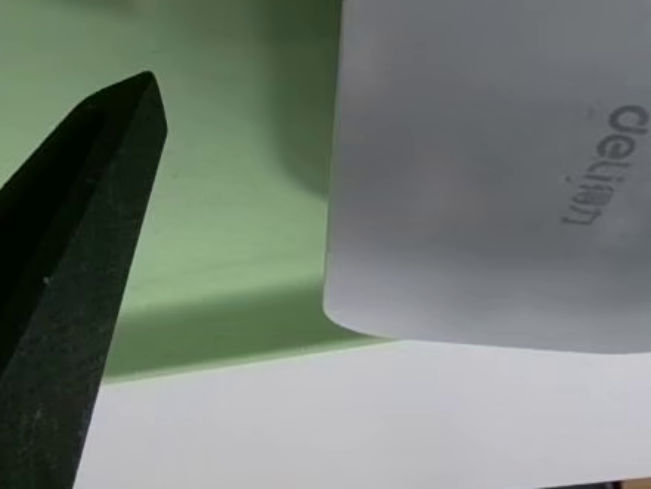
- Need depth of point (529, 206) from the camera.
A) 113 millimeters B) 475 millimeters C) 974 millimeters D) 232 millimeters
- A
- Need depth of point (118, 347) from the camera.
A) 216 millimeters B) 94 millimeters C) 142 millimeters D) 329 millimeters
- A
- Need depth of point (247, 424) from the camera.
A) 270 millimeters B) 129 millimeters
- A
